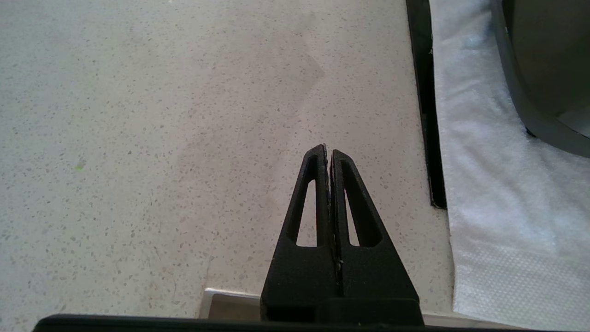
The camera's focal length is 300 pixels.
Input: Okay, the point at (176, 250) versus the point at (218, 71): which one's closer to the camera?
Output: point at (176, 250)
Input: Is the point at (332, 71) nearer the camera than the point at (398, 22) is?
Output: Yes
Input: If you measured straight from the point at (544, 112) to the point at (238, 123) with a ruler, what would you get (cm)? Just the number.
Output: 32.7
